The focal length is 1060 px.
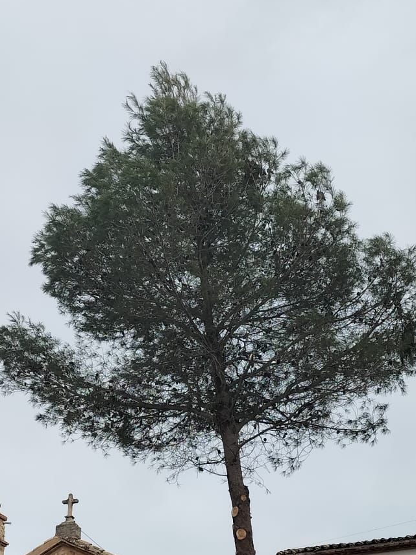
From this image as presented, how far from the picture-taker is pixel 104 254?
14.3 metres

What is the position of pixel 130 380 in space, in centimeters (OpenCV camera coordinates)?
(-105, 140, 1432)

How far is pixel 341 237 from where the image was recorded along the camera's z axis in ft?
47.5

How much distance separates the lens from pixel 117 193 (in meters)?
14.2

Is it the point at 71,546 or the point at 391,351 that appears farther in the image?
the point at 71,546

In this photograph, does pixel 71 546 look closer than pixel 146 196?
No

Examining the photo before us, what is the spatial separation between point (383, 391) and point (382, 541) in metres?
5.61

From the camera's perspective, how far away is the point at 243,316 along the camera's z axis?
1383cm

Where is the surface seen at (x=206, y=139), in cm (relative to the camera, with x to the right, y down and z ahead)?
(-2, -185, 1452)

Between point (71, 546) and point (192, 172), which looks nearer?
point (192, 172)

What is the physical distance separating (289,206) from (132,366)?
9.83ft

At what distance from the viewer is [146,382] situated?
14.2m

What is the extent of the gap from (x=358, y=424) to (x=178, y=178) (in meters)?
4.08

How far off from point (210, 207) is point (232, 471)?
11.5 ft

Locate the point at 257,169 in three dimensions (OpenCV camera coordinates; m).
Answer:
(0.67, -1.48, 14.75)

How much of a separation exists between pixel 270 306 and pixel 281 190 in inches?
67.8

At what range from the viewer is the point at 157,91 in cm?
1535

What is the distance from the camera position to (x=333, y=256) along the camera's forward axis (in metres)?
14.3

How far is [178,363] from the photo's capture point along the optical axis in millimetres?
13763

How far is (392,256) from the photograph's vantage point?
14743mm

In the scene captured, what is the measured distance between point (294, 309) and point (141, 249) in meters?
2.17
